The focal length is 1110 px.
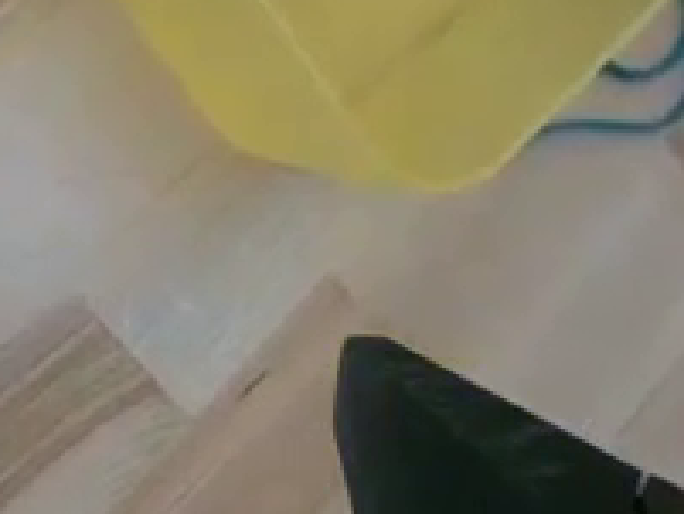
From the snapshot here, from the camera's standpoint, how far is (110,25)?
23.8 cm

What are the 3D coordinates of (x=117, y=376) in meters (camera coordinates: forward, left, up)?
(0.240, 0.049, -0.026)

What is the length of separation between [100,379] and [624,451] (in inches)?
5.55

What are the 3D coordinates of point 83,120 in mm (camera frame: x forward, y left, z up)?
(235, 56, 30)

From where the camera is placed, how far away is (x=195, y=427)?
25.0cm

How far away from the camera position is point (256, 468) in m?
0.257

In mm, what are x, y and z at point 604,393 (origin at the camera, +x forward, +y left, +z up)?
(305, -63, -34)

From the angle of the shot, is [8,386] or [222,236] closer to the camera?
[8,386]

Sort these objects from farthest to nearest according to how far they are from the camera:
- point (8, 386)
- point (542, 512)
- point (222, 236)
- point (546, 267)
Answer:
point (546, 267) → point (222, 236) → point (8, 386) → point (542, 512)

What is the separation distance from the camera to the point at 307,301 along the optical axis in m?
0.263

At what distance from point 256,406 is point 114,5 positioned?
0.317 ft

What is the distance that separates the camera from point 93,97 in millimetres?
236

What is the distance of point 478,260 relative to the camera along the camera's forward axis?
11.25 inches

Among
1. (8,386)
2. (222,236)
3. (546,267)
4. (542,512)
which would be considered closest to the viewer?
(542,512)

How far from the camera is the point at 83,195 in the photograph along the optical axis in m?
0.236

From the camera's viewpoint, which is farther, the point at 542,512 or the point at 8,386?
the point at 8,386

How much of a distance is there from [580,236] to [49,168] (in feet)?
0.456

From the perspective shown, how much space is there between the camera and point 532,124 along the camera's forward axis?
20.8 centimetres

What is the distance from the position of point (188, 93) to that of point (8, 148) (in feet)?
0.141

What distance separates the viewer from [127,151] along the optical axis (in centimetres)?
24.1

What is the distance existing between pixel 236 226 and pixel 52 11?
0.064 metres

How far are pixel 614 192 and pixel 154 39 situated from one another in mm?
130
